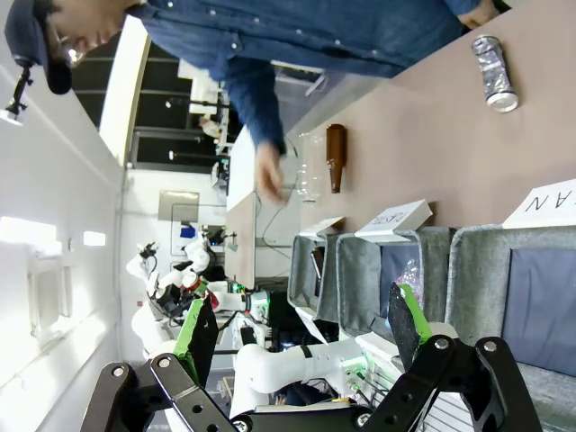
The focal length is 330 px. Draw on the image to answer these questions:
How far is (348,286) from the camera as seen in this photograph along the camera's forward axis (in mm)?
722

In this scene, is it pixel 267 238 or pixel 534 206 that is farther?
pixel 267 238

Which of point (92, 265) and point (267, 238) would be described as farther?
point (92, 265)

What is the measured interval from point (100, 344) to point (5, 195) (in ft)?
8.691

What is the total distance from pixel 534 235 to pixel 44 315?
313.6 cm

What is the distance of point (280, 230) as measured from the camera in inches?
88.03

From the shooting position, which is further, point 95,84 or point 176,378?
point 95,84

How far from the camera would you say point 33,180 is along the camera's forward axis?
2147 millimetres

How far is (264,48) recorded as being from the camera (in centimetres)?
58.0

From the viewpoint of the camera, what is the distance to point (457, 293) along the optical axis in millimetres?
396

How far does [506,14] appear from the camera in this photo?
0.361 metres

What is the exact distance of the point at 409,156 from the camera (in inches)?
24.89

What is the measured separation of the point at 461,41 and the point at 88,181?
4175 mm

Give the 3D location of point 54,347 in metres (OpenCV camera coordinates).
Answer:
(-2.092, 1.128, 2.257)

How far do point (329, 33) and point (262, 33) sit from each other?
126mm

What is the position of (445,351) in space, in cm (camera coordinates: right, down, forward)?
(5.4, 4.4, 9.7)

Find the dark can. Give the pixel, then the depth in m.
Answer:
[496, 72], 0.369 m

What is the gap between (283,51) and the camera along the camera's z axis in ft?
1.953
